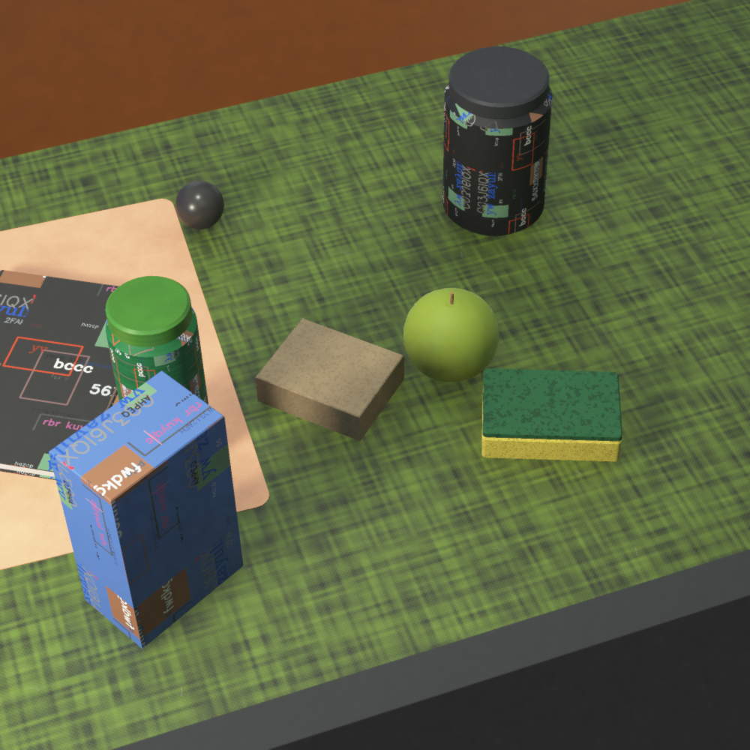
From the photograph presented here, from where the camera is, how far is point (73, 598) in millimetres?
1094

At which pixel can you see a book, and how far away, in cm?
[50,366], 122.9 cm

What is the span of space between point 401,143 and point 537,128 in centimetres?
18.8

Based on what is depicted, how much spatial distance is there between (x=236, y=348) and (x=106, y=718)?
0.331m

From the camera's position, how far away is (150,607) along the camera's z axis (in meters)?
1.045

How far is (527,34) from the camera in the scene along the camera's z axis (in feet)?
9.413

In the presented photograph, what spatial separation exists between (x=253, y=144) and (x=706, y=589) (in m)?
0.864

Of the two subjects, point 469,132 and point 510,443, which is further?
point 469,132

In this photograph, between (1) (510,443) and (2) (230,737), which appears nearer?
(2) (230,737)

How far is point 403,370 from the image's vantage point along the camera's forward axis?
1.219m

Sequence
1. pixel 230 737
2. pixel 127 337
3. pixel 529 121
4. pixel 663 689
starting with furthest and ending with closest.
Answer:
pixel 529 121 > pixel 127 337 > pixel 663 689 > pixel 230 737

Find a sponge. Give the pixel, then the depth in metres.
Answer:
[551,415], 1.161 metres

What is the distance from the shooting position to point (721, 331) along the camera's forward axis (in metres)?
1.256

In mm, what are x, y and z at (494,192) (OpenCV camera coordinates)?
(95, -145, 1295)

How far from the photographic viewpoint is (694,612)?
0.636 metres

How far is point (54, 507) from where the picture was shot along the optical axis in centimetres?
114.8

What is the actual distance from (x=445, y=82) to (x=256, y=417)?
1.420ft

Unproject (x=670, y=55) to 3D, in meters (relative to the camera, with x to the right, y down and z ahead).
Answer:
(0.271, -0.294, 1.503)

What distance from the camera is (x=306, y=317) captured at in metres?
1.275
